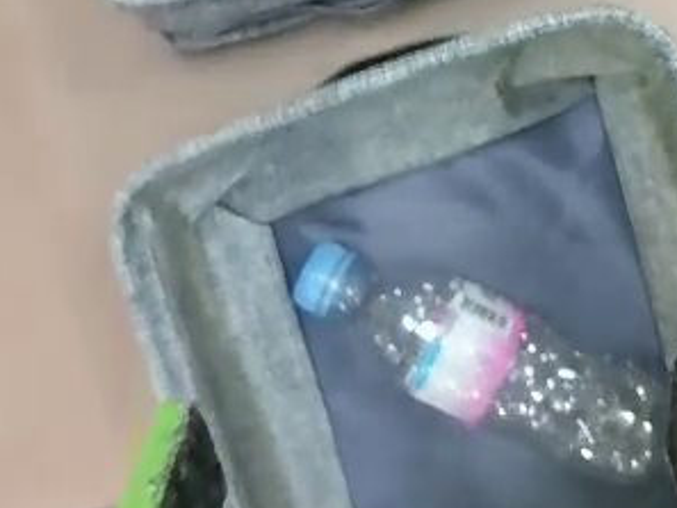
<question>Which one's further back, the point at (354, 83) or the point at (564, 424)?
A) the point at (354, 83)
B) the point at (564, 424)</question>
<answer>B) the point at (564, 424)</answer>
<question>Which one is less deep in the scene, the basket at (354, 1) or the point at (121, 333)?
A) the basket at (354, 1)
B) the point at (121, 333)</question>
<answer>A) the basket at (354, 1)</answer>
<question>Check the photo: how much farther is the point at (117, 19) than the point at (623, 456)?
A) 13.7 cm
B) 23.1 cm
C) 4.8 cm
D) 8.2 cm</question>
<answer>D) 8.2 cm</answer>
<question>Report the depth value at the point at (76, 62).
A) 11.0 cm
B) 41.4 cm
C) 21.3 cm</question>
<answer>B) 41.4 cm</answer>
<question>Give the depth of the point at (222, 160) relative to the camera.
A) 62.9 cm
B) 31.9 cm
C) 124.0 cm</question>
<answer>B) 31.9 cm</answer>
